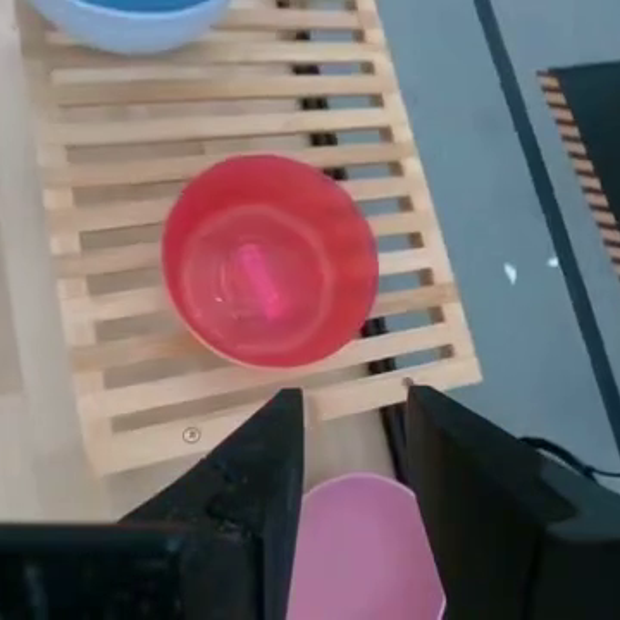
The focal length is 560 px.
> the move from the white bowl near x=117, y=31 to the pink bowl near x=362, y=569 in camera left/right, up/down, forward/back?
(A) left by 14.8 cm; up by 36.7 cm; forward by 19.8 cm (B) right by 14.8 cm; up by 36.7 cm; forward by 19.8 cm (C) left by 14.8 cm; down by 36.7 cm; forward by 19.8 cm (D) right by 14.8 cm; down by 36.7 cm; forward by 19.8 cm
D
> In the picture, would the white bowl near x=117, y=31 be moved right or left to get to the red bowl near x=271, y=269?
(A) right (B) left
A
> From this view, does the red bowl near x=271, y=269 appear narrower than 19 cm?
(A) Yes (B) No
A
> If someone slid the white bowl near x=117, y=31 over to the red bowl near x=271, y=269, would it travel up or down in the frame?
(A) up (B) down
B
